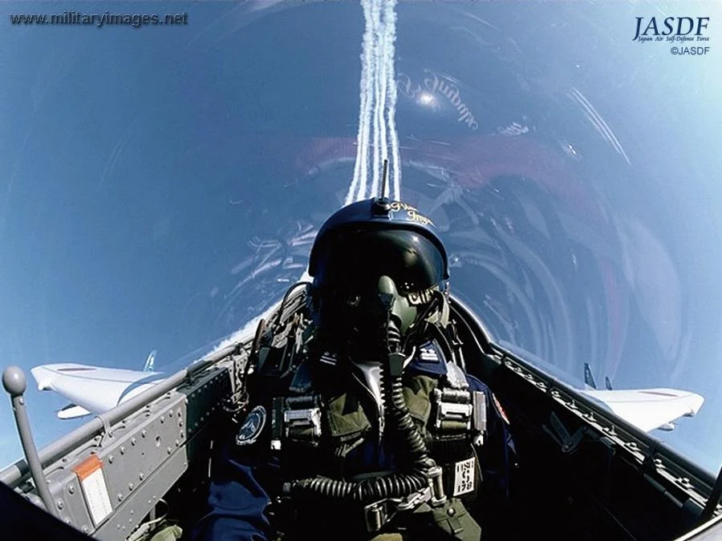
### Let me know the depth of the pilot's helmet at (376, 272).
a: 1.02 m
b: 4.62 m
c: 2.17 m
d: 9.84 m
a

### How long is it, the dark visor?
a: 0.24 m
b: 0.14 m
a

### Width of the pilot's helmet at (376, 272) please.
a: 0.28 m
b: 0.18 m
a

### From the oxygen mask hose at (393, 421), how far is the dark visor at (381, 261)?
a: 0.30 m
b: 0.52 m
c: 0.91 m
a

